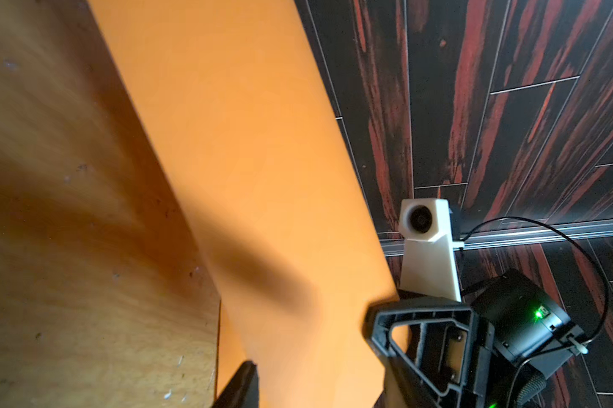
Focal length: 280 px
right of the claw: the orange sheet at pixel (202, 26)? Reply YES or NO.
NO
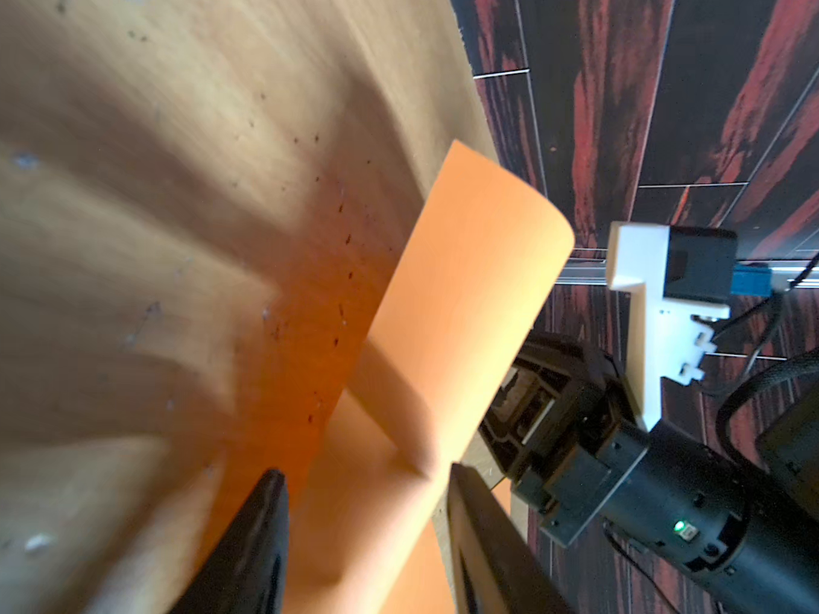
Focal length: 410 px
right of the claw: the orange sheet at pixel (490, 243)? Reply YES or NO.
YES
